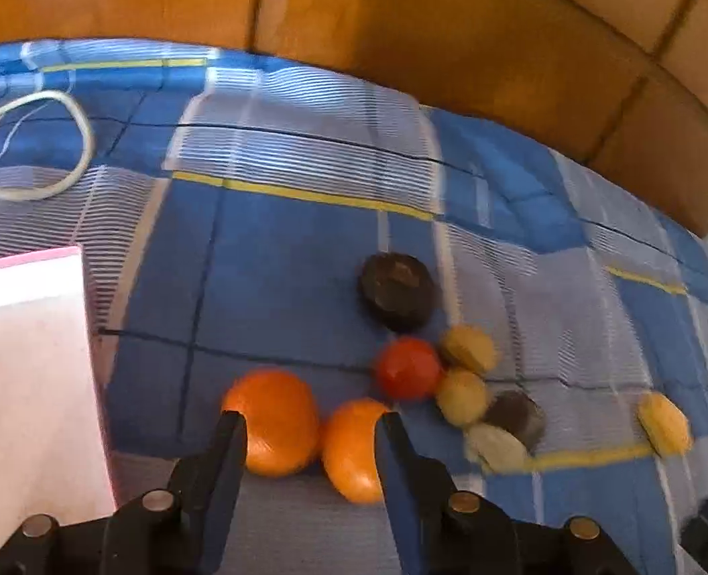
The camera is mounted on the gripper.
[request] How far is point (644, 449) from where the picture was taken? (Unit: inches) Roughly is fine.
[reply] Close to 9 inches.
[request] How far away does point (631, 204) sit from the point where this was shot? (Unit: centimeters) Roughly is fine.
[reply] Roughly 39 centimeters from the viewpoint.
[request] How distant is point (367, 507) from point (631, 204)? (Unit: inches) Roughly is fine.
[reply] It's about 17 inches.
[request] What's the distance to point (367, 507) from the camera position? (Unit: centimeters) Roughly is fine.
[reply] I'd estimate 15 centimeters.
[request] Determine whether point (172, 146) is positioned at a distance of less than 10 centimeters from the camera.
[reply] No.
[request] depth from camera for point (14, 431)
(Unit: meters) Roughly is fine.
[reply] About 0.12 meters.
